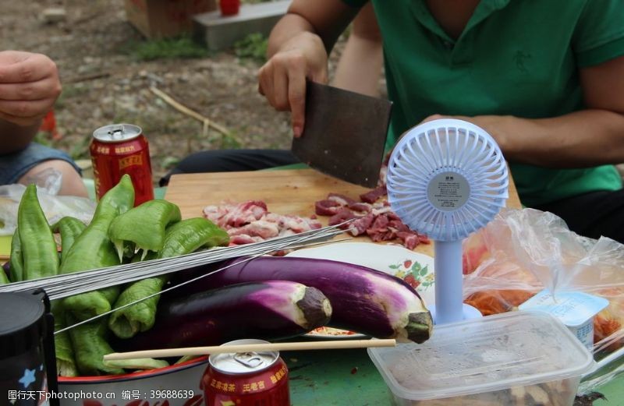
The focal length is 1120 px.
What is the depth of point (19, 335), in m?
0.801
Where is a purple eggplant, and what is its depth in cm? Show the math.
Position in the image: (341, 287)
Endpoints: (182, 273), (430, 315)
Apparent span = sqrt((430 - 182)^2 + (315 - 273)^2) = 252 px
Real span: about 21.1 cm
Distance = focal length * real span / apparent span = 1120 * 21.1 / 252 = 93.8 cm
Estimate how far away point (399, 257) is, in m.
1.205
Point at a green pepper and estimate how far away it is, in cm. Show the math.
Position in the image: (97, 251)
Endpoints: (79, 318), (124, 174)
Apparent span = sqrt((124 - 79)^2 + (318 - 174)^2) = 151 px
Real span: about 13.3 cm
Distance = focal length * real span / apparent span = 1120 * 13.3 / 151 = 98.6 cm
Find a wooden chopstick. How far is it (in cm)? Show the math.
Position in the image: (251, 347)
Endpoints: (104, 357), (394, 340)
Apparent span = sqrt((394 - 104)^2 + (357 - 340)^2) = 290 px
Real span: about 22.1 cm
Distance = focal length * real span / apparent span = 1120 * 22.1 / 290 = 85.4 cm
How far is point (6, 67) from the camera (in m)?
1.199
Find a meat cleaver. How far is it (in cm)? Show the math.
Position in the image: (343, 134)
Endpoints: (313, 82), (374, 186)
Apparent span = sqrt((374 - 313)^2 + (186 - 82)^2) = 121 px
Real span: about 15.1 cm
Distance = focal length * real span / apparent span = 1120 * 15.1 / 121 = 139.8 cm
